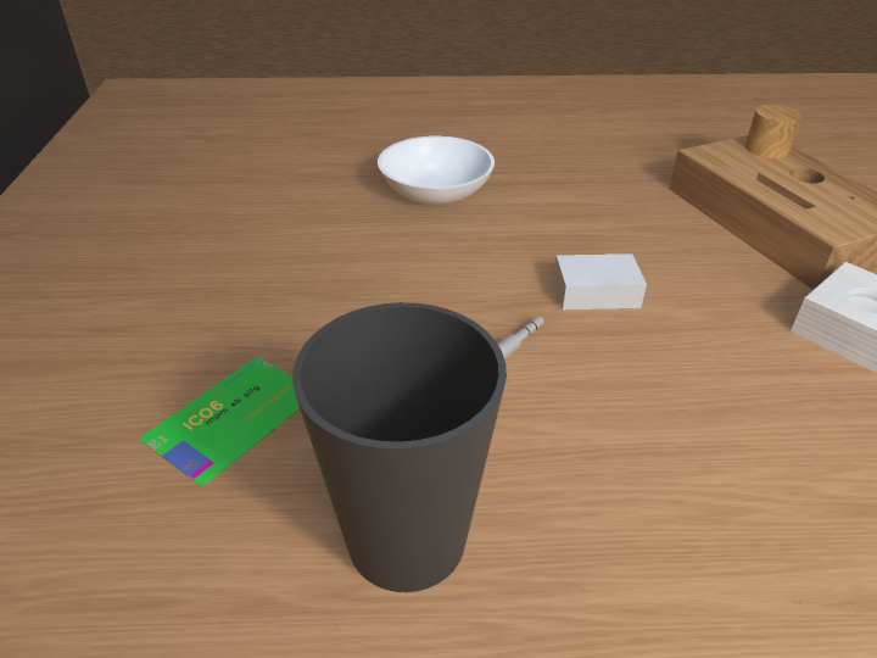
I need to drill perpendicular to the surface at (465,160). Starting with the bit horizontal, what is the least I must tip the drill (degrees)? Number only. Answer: 37
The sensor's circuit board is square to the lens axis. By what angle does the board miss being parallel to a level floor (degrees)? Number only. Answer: 50
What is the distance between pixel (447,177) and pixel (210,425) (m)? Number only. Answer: 0.32
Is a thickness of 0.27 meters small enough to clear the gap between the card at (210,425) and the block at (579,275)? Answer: no
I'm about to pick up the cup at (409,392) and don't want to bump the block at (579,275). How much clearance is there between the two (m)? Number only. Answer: 0.17
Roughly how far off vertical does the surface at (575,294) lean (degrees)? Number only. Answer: 0
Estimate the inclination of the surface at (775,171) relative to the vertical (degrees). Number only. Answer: 90
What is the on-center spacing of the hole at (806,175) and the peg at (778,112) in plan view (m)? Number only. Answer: 0.05
